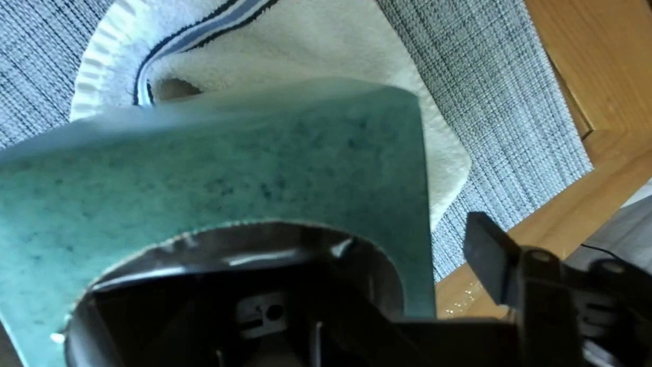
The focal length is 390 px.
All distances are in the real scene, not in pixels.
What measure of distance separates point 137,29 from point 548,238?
0.326m

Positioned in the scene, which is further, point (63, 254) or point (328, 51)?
point (328, 51)

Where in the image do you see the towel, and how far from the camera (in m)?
(322, 48), 0.212 m

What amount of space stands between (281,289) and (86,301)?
4.6 centimetres

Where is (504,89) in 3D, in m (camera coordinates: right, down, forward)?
(0.125, -0.066, 0.272)

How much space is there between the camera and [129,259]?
0.283 feet

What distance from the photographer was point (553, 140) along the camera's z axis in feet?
0.962

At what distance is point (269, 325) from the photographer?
114mm

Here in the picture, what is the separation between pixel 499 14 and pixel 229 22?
0.573ft

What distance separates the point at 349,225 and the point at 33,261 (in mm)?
71

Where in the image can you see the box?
(237, 186)

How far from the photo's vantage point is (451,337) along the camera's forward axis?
0.091 metres

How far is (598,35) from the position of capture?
27.9 cm

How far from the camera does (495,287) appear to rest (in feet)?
0.447

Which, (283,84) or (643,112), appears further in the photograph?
(643,112)

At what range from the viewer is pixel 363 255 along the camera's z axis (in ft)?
0.332

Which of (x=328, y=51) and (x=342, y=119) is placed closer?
(x=342, y=119)

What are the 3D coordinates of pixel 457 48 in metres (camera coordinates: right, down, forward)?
(0.086, -0.088, 0.255)

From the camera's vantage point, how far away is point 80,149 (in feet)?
0.265
